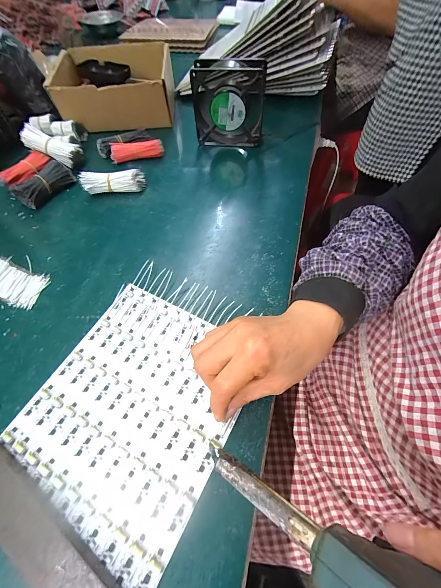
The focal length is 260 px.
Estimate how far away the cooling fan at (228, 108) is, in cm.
46.2
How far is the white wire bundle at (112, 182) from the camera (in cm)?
44.5
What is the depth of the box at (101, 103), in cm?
56.0
